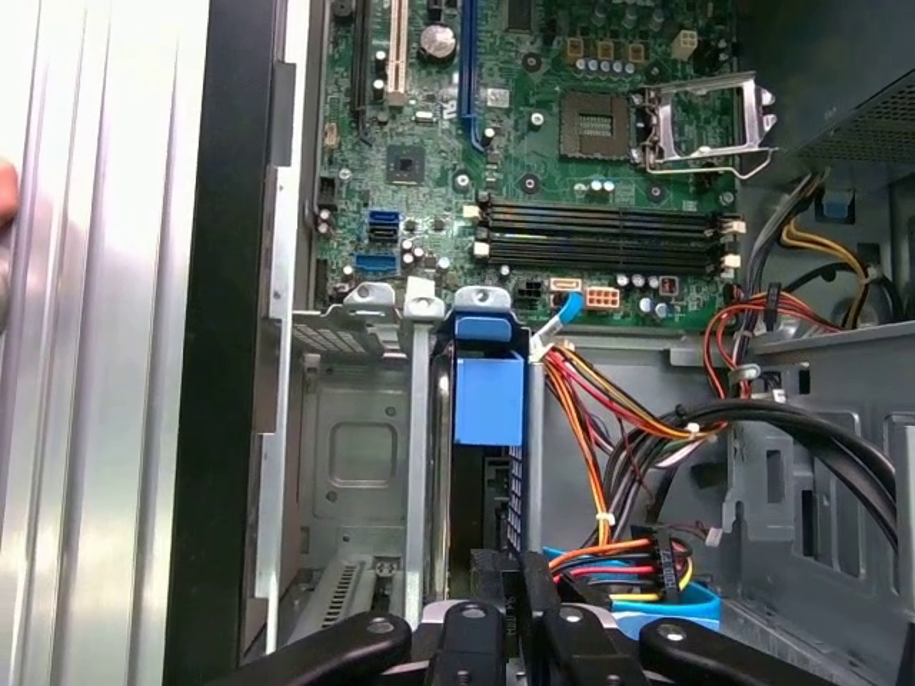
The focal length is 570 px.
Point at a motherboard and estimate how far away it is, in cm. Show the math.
Pixel: (488, 125)
Opposite edges: (320, 165), (714, 165)
Span in pixels = 714 − 320 = 394 px
Real span ≈ 23.2 cm
Distance = focal length × real span / span in pixels = 570 × 23.2 / 394 = 33.6 cm
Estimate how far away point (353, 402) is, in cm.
32.9
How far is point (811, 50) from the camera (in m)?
0.292
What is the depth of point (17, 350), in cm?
31.8
